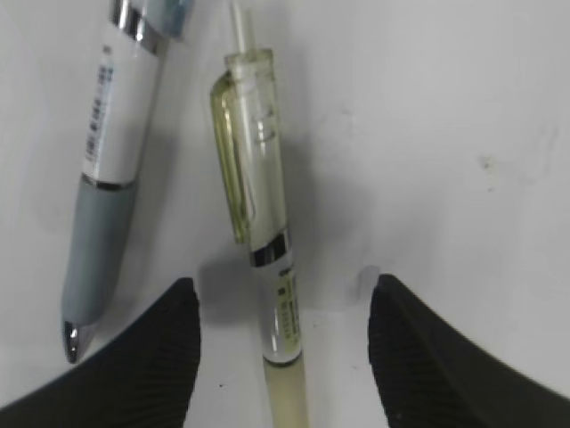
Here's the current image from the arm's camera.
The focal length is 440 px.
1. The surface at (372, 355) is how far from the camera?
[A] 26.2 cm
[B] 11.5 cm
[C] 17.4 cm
[B] 11.5 cm
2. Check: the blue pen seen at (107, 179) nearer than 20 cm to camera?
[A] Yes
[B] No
[A] Yes
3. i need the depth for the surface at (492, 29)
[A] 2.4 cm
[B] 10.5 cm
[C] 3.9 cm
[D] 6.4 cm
[B] 10.5 cm
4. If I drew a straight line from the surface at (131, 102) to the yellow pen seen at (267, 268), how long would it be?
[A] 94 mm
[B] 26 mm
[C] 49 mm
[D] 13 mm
[C] 49 mm
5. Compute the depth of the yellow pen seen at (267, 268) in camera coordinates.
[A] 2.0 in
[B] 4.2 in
[B] 4.2 in
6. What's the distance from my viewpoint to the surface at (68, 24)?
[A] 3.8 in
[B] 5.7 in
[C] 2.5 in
[A] 3.8 in
